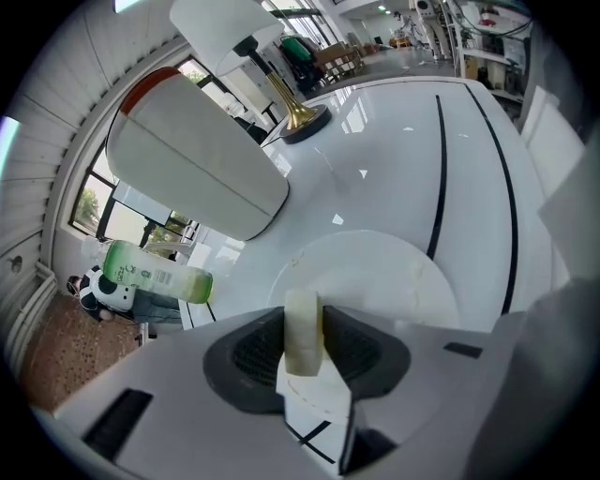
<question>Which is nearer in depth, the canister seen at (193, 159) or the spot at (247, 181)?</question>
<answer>The canister seen at (193, 159) is nearer the lens.</answer>
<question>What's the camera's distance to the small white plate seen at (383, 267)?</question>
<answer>That's 9.2 centimetres.</answer>
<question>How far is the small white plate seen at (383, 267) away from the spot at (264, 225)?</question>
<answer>15.6 centimetres or so.</answer>
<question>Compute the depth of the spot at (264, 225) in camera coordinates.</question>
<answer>Somewhere near 19.4 centimetres.</answer>
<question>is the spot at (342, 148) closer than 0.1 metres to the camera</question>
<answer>no</answer>
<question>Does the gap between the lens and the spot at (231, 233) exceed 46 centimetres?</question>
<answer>no</answer>
